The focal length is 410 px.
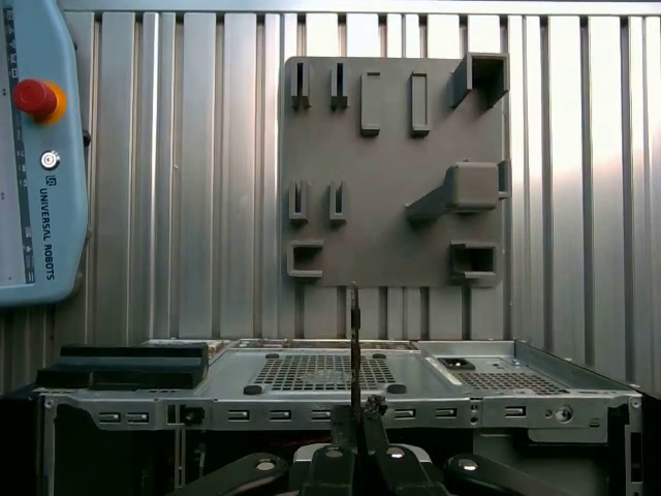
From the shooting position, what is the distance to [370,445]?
11.8cm

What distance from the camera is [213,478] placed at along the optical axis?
9.6cm

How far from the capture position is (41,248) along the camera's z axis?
34.8 centimetres

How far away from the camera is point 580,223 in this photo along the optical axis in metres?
0.390

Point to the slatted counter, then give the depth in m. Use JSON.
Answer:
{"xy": [187, 207], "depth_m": 0.387}

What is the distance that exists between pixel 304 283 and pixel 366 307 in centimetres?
6.2

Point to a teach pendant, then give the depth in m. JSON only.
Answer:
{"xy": [31, 155], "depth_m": 0.349}

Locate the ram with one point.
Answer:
[353, 342]

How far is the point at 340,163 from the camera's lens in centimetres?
38.4

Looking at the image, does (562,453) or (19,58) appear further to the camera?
(19,58)

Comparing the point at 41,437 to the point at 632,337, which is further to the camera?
the point at 632,337

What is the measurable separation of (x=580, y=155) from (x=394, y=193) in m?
0.187

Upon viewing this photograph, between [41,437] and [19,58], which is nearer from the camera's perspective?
[41,437]

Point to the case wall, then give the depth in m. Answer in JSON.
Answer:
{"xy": [311, 383], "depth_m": 0.247}

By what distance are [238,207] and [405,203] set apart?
6.19 inches

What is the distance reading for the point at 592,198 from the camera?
39.1cm

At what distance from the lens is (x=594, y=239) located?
0.389 metres

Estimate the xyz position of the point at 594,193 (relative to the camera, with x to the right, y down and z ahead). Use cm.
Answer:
(25.6, -5.8, 39.1)

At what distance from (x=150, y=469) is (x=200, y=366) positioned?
192mm

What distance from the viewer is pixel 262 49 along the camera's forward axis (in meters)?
0.394

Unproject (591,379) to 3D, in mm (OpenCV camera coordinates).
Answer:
(171, 83, 265)
